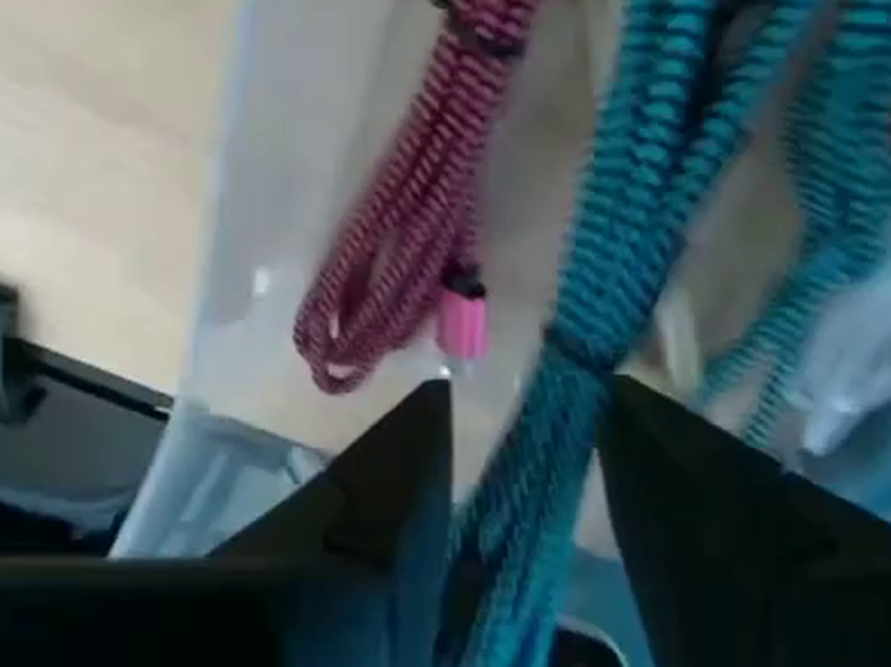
- Could you estimate how far the bunched stretch at (560, 378) is from the camera? A rough figure will do. Answer in a sentence.
- That's 0.11 m.
